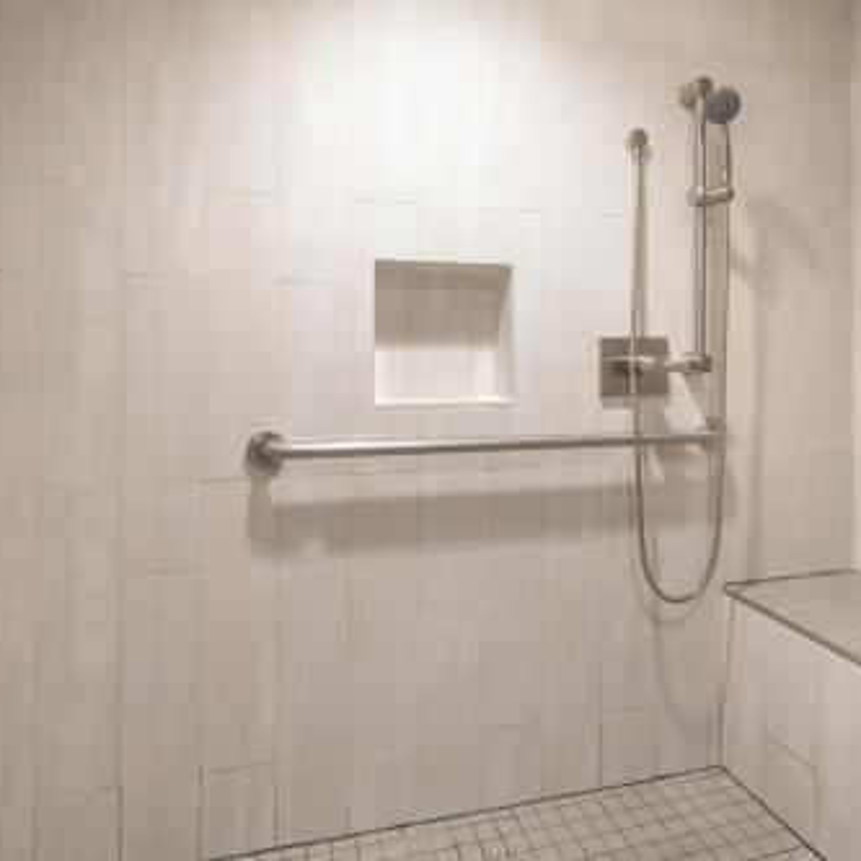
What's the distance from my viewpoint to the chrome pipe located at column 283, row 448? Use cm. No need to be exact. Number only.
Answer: 185
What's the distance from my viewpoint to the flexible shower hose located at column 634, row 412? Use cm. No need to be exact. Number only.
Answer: 206
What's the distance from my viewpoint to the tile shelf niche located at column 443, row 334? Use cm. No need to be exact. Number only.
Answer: 213
